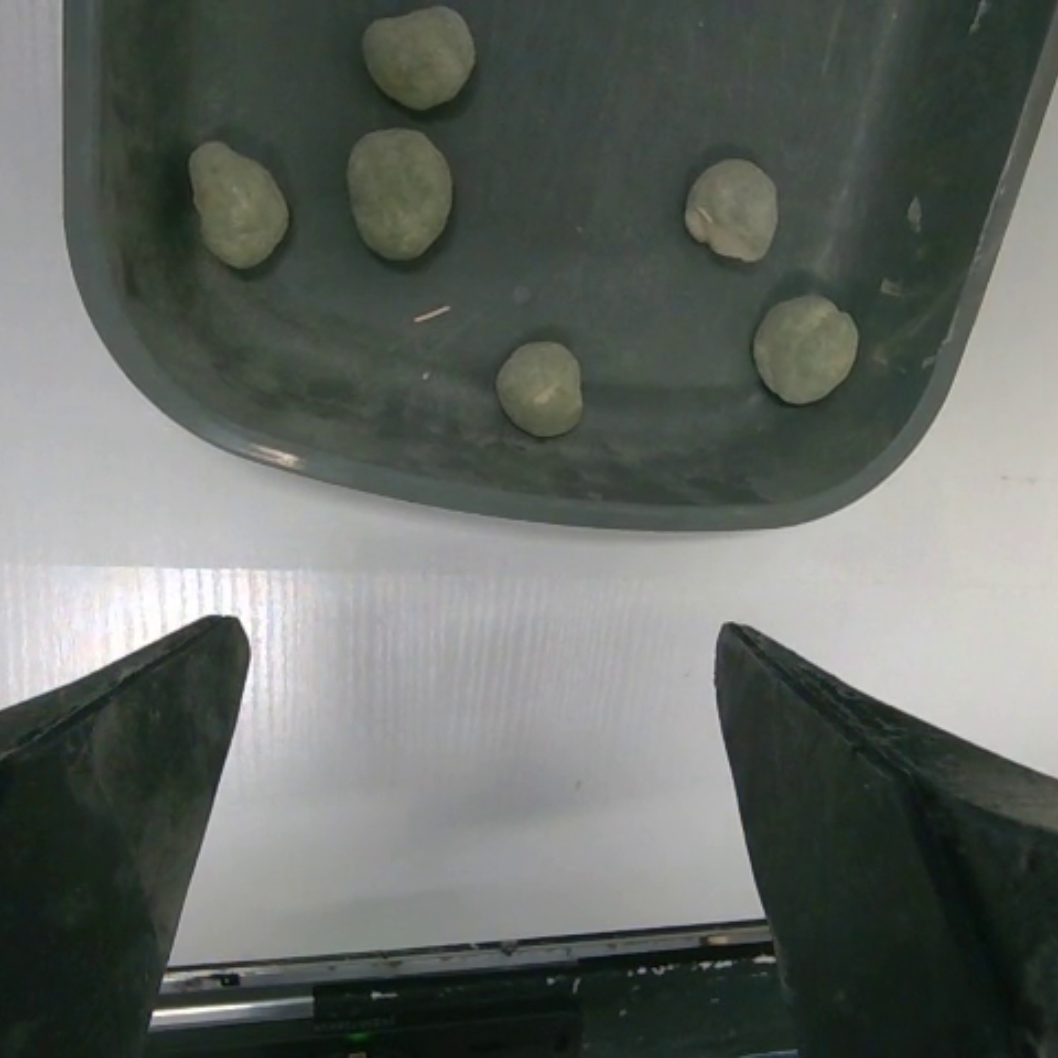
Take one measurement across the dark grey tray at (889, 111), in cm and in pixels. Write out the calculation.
Real size ≈ 25.6 cm
Edges: (73, 264), (990, 264)
Apparent size = 990 − 73 = 917 px
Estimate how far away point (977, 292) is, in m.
0.260
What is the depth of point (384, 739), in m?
0.331
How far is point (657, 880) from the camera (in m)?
0.379
